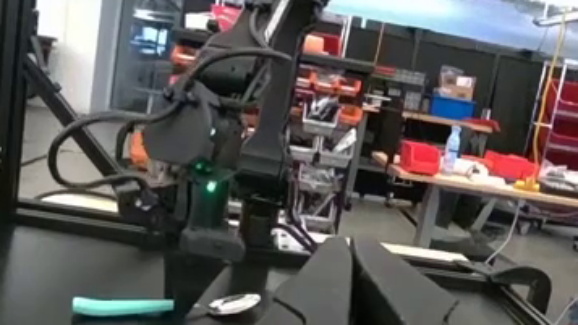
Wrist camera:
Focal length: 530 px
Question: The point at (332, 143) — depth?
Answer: approx. 2.27 meters

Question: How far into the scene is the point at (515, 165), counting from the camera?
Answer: approx. 2.40 meters

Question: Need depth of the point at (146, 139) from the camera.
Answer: approx. 0.48 meters

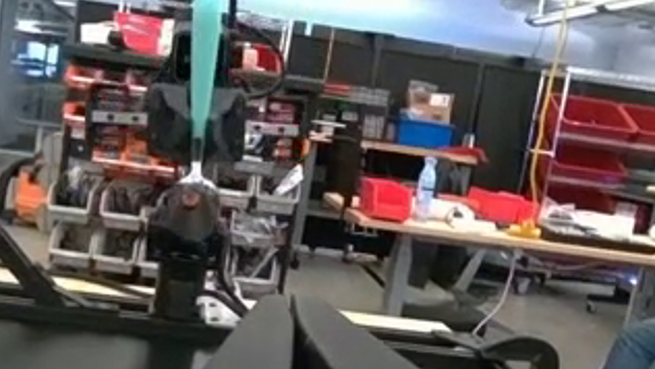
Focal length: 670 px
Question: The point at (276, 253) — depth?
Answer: approx. 2.31 meters

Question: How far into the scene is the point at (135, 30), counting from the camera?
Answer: approx. 2.35 meters

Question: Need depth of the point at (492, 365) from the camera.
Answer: approx. 0.78 meters

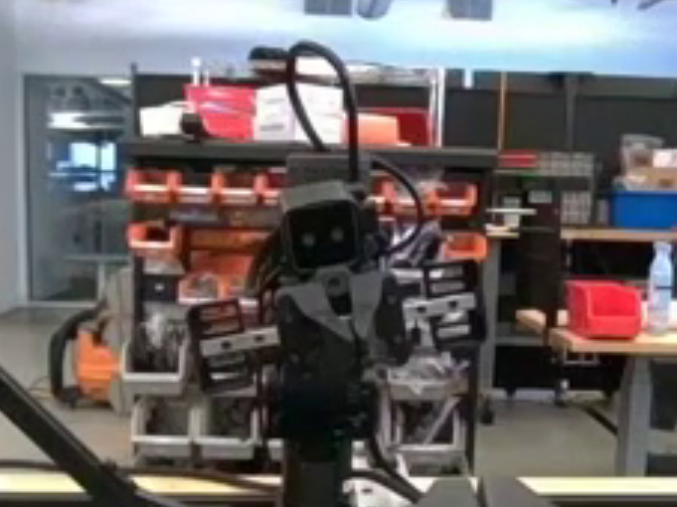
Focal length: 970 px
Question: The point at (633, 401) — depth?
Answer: approx. 2.44 meters

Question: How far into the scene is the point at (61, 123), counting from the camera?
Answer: approx. 5.11 meters

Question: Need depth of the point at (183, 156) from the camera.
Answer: approx. 2.28 meters

